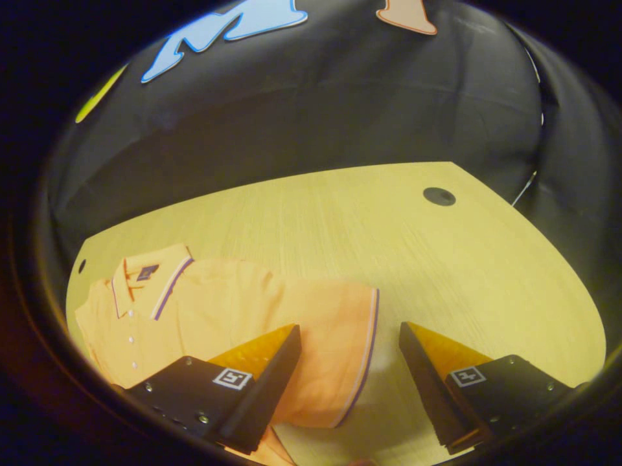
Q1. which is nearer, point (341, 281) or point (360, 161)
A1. Point (341, 281)

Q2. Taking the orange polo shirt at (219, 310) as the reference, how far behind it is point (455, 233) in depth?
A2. ~3.4 cm

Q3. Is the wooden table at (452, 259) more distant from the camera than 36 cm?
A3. No

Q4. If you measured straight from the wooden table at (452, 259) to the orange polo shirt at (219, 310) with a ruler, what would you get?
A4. ~24.0 cm

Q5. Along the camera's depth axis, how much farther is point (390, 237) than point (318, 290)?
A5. ~3.8 cm

